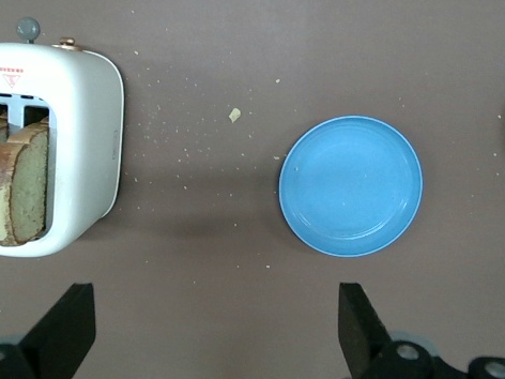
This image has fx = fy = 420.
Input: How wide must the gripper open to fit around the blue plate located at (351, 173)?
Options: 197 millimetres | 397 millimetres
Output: 197 millimetres
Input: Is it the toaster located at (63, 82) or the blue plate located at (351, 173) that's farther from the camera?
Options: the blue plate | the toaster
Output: the blue plate
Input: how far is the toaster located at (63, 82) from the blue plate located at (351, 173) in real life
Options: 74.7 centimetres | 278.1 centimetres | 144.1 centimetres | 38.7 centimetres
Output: 38.7 centimetres
